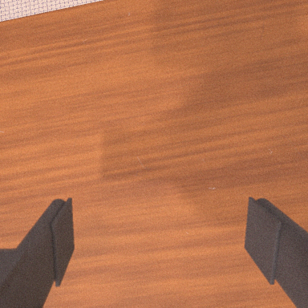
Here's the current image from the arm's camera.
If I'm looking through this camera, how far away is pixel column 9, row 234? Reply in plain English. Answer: 187 mm or so.
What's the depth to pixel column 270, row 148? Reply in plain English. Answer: Roughly 185 mm.
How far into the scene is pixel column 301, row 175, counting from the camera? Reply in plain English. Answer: Depth: 182 mm.
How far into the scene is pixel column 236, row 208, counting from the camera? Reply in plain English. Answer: Close to 182 mm.
